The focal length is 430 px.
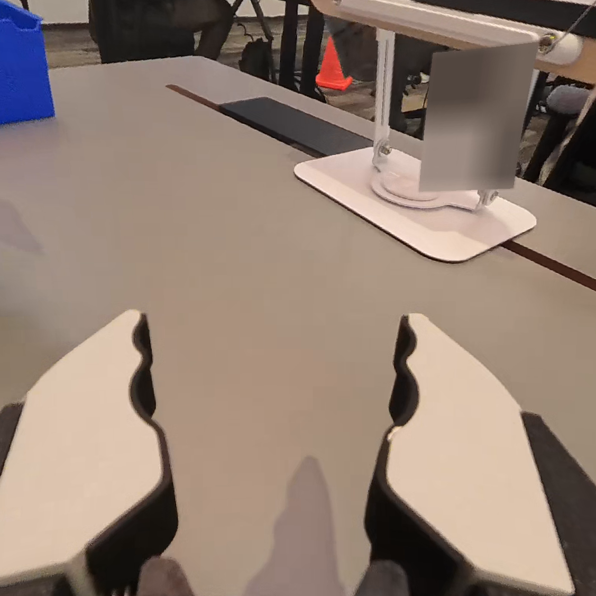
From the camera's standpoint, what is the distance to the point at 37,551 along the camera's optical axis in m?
0.056

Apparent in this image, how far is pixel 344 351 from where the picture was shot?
281 millimetres

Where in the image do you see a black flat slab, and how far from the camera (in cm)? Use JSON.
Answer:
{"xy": [291, 121], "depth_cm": 63.9}

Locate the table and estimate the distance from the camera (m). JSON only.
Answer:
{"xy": [208, 220], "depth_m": 0.396}

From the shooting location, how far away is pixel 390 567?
5.7cm

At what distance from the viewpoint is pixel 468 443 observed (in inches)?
3.13

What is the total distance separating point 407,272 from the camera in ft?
1.197

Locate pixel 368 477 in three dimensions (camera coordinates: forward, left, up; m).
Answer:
(0.210, -0.036, -0.093)

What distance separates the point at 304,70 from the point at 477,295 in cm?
256.0

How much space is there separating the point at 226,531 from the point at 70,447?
0.437 ft

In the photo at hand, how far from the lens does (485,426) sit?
0.084m

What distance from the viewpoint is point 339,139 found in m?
0.599

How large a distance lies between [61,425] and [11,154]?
1.620ft

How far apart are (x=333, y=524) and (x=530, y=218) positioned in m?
0.393

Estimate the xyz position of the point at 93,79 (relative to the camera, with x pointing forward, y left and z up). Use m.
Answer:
(0.701, 0.326, 0.339)

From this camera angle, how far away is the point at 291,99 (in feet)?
2.380
